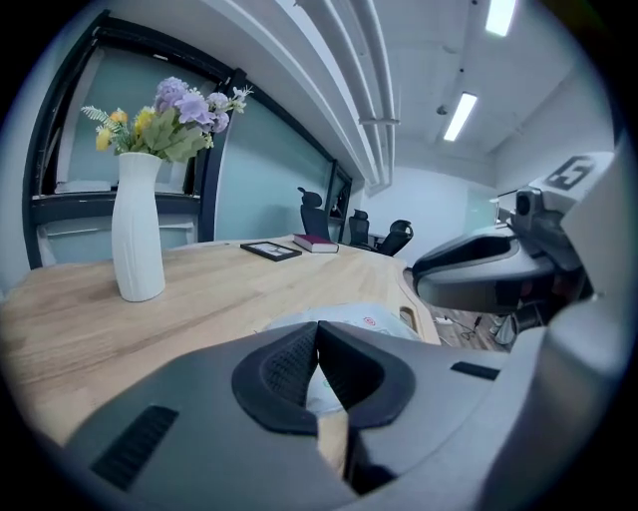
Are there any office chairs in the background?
Yes, there are dark office chairs beyond the table.
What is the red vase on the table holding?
The vase is white, not red, and it holds purple and yellow flowers.
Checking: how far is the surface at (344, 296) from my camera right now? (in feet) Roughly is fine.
1 foot.
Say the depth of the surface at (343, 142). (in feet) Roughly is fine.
5 feet.
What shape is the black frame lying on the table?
The black frame is rectangular.
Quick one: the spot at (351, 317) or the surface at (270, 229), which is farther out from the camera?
The surface at (270, 229).
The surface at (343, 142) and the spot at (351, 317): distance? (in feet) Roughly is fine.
6 feet.
